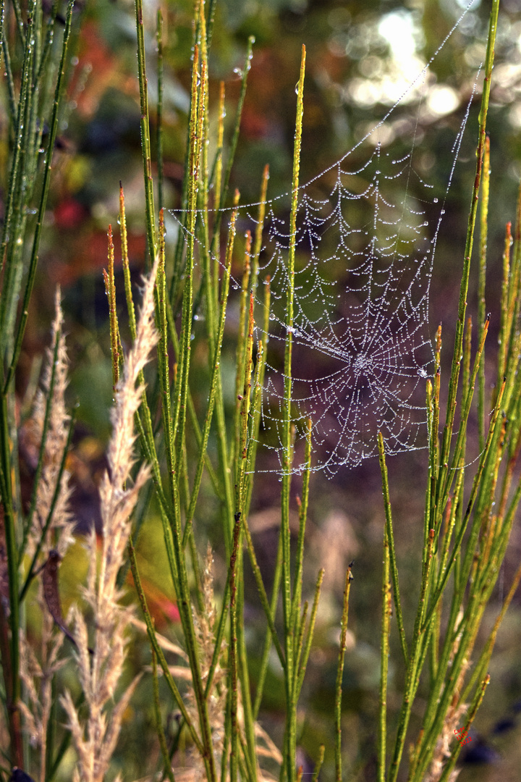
(1) What depth does the camera see the green plant stem located at (392, 547) at? [cm]
Solution: 43.1 centimeters
(2) Farther one, the pale dried grass stalk located at (53, 448) or the point at (1, 486)?
Solution: the pale dried grass stalk located at (53, 448)
(3) Which lies at the greater depth: the point at (111, 498) or the green vertical stalk located at (482, 289)?
Solution: the green vertical stalk located at (482, 289)
(4) need distance the green vertical stalk located at (482, 289) to the point at (116, 533)
[cm]
Solution: 25.5 centimeters
(5) Depth estimate for the point at (35, 664), please. [cm]
Solution: 54.2 centimeters
